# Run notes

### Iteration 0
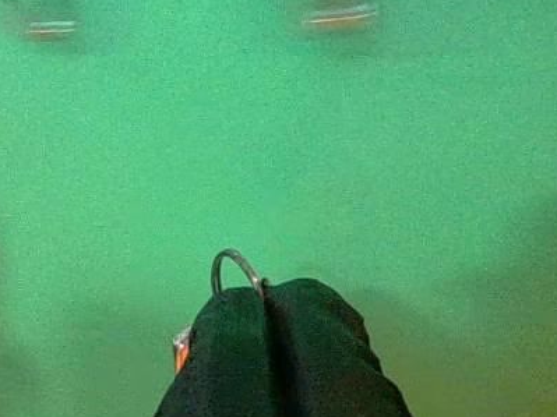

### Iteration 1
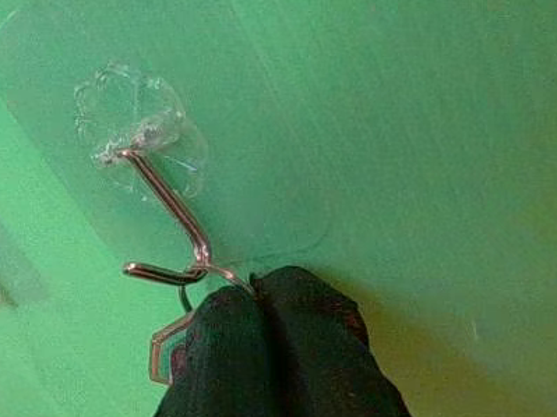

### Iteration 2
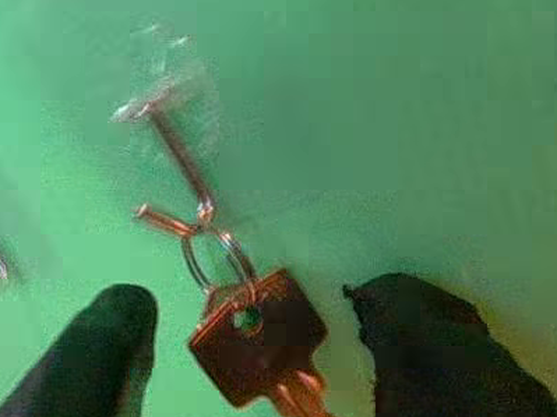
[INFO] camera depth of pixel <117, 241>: 4.8 inches.
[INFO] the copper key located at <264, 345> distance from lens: 4.4 inches.
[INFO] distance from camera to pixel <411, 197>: 3.4 inches.
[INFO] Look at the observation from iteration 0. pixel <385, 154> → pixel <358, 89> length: 0.5 inches.
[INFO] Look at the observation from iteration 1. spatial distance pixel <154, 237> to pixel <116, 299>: 1.1 inches.
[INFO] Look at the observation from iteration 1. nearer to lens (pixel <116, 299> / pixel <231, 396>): Pixel <231, 396>.
